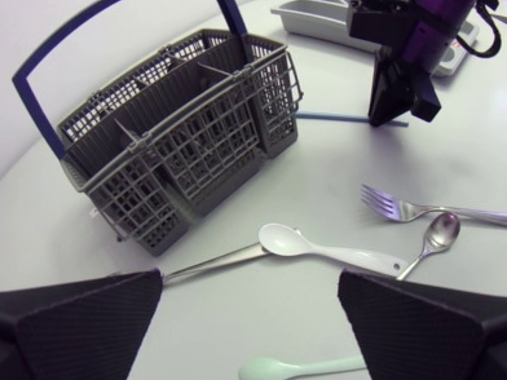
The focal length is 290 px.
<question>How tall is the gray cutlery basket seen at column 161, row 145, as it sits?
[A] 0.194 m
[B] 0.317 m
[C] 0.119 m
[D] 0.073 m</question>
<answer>C</answer>
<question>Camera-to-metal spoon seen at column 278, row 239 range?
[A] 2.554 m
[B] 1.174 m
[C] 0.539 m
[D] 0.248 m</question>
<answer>D</answer>
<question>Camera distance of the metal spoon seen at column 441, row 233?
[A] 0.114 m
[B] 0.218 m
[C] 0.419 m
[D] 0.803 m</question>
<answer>B</answer>
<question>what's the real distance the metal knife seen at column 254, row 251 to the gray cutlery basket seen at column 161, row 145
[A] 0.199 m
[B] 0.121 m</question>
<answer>B</answer>
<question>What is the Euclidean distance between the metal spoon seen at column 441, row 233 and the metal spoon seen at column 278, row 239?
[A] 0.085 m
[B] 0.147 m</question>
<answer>B</answer>
